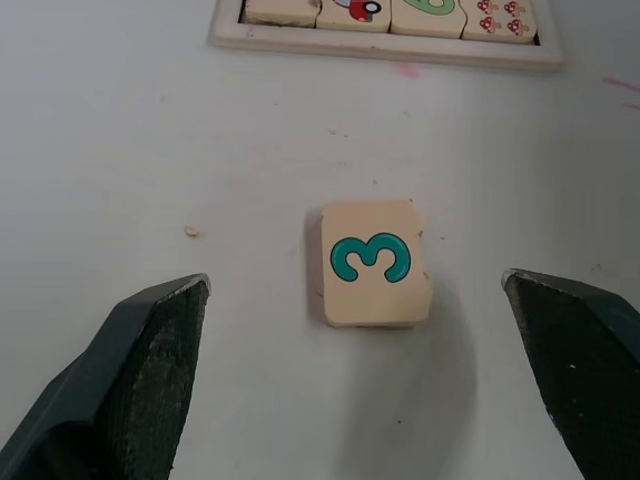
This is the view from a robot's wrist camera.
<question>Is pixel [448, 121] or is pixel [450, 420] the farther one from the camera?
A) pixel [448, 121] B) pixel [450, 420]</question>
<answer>A) pixel [448, 121]</answer>
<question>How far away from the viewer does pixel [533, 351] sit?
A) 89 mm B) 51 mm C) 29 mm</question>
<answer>A) 89 mm</answer>
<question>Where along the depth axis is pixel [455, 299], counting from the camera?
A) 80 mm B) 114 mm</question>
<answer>B) 114 mm</answer>
